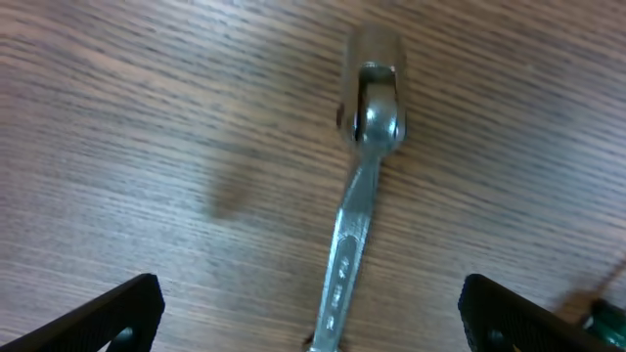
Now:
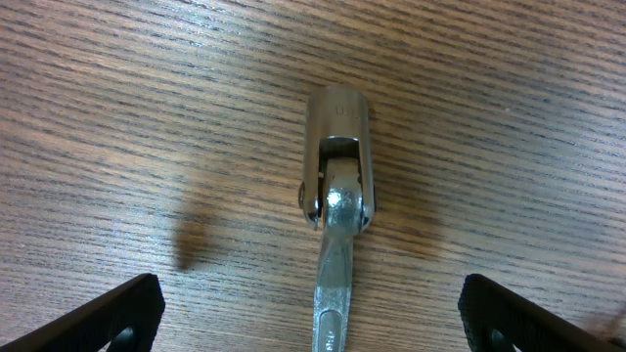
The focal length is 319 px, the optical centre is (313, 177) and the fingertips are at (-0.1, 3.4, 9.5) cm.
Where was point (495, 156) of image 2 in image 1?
[512, 112]
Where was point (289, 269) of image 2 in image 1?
[309, 205]
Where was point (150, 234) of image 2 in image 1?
[184, 160]
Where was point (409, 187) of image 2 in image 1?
[430, 135]
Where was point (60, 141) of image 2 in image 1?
[110, 61]
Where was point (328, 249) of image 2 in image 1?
[357, 171]
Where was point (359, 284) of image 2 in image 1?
[372, 225]
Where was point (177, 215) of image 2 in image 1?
[211, 143]
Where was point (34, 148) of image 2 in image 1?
[85, 65]
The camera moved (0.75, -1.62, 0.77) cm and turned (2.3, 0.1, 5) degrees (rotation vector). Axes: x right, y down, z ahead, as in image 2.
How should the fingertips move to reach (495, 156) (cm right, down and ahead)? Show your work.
Match in image 1: (512, 112)
Lens distortion: small
With the camera's turn undone = (512, 112) rotated by (-2.3, -0.1, -5) degrees = (504, 108)
Shift in y = 108 − 156 = -48 px
Pixels from centre = 108 − 177 = -69 px
Depth = (focal length × move down − pixels from centre × move ahead) ÷ shift = (319 × (-1.62) − (-69) × 0.77) ÷ (-48) = (-516.78 − (-53.13)) ÷ (-48) = -463.65 ÷ (-48) = 9.7 cm
Right of the camera = (x − centre x) × depth ÷ focal length = (495 − 313) × 9.7 ÷ 319 = 5.5 cm
Down from the camera = (y − centre y) × depth ÷ focal length = (156 − 177) × 9.7 ÷ 319 = -0.6 cm
Offset = (right, down, depth) − fingertips = (5.5, -0.6, 9.7) − (-0.1, 3.4, 9.5) = (5.6, -4.0, 0.2) cm
Between the fingers? no
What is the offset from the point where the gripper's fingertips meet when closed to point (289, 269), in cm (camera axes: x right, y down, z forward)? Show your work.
Match in image 1: (309, 205)
Lens distortion: small
With the camera's turn undone = (309, 205) rotated by (-2.3, -0.1, -5) degrees = (311, 218)
Shift in y = 218 − 269 = -51 px
Pixels from centre = 218 − 177 = 41 px
Depth = (focal length × move down − pixels from centre × move ahead) ÷ shift = (319 × (-1.62) − 41 × 0.77) ÷ (-51) = (-516.78 − 31.57) ÷ (-51) = -548.35 ÷ (-51) = 10.8 cm
Right of the camera = (x − centre x) × depth ÷ focal length = (289 − 313) × 10.8 ÷ 319 = -0.8 cm
Down from the camera = (y − centre y) × depth ÷ focal length = (269 − 177) × 10.8 ÷ 319 = 3.1 cm
Offset = (right, down, depth) − fingertips = (-0.8, 3.1, 10.8) − (-0.1, 3.4, 9.5) = (-0.7, -0.3, 1.3) cm
Between the fingers? maybe
